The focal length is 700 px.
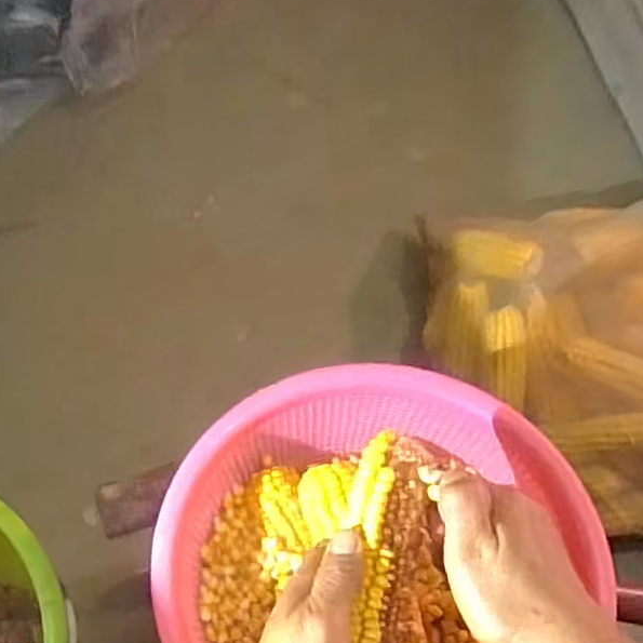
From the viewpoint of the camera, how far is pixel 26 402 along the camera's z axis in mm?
966

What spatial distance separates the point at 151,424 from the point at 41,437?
6.38 inches

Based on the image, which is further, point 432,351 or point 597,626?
point 432,351

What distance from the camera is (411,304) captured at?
1.12 metres

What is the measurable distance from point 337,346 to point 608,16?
0.72 meters

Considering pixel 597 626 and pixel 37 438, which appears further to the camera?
pixel 37 438

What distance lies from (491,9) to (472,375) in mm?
804

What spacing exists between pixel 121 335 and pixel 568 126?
84.4 cm

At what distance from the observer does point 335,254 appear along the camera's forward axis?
117.4 centimetres

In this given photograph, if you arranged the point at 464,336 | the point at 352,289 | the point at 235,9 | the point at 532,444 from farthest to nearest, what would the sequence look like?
the point at 235,9
the point at 352,289
the point at 464,336
the point at 532,444

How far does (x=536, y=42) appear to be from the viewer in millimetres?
1445

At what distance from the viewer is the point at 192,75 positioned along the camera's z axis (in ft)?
4.32

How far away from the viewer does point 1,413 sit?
94.4cm

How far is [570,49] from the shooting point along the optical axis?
143.8 cm

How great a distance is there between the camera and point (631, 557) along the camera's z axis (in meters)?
0.99

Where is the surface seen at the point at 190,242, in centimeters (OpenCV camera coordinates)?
(-21.5, -11.4, 115.9)

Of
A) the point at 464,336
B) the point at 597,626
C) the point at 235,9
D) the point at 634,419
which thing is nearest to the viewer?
the point at 597,626

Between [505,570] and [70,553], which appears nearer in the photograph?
[505,570]

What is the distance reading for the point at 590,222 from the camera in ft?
3.48

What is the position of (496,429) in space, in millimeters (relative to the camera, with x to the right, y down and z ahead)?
(114, 78, 496)

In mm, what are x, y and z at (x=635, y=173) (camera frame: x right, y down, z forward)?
(482, -205, 1328)

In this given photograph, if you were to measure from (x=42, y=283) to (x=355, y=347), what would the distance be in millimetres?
487

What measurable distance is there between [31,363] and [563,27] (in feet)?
3.54
